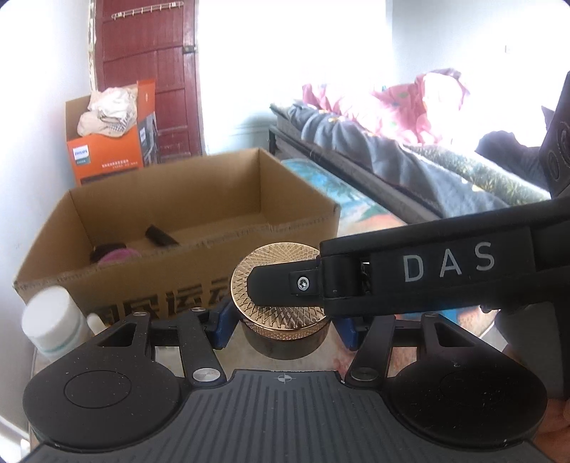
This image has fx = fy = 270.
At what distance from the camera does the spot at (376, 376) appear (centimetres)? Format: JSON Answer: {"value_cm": 6.1}
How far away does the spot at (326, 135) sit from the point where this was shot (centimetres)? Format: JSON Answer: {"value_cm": 78.7}
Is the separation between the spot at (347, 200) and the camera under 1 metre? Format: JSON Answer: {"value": true}
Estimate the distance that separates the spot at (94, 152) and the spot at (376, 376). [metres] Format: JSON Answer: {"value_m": 1.425}
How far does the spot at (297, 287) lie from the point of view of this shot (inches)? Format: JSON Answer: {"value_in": 3.9}
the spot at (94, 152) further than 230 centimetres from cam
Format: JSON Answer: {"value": false}
